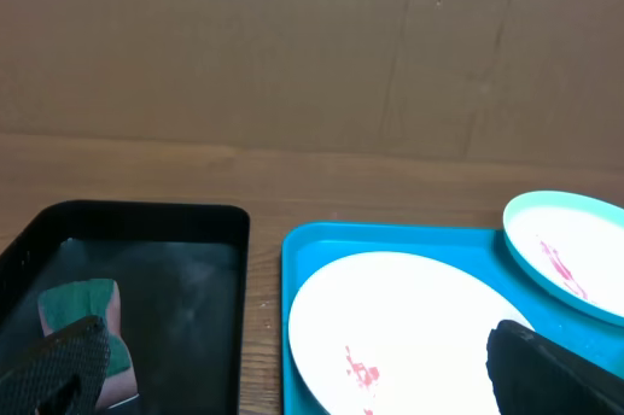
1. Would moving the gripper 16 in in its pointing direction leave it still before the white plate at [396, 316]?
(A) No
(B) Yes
(A)
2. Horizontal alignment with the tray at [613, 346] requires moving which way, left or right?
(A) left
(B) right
(B)
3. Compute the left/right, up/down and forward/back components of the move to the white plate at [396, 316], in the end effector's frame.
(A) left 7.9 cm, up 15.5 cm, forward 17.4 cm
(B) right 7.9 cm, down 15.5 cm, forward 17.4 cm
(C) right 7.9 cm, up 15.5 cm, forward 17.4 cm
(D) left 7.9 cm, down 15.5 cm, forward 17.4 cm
(B)
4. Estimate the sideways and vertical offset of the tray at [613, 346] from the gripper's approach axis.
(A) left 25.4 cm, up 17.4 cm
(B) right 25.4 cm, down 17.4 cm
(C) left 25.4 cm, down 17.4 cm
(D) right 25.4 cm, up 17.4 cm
(B)
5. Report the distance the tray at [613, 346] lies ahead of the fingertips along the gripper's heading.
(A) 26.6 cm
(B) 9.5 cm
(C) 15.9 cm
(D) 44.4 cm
(C)
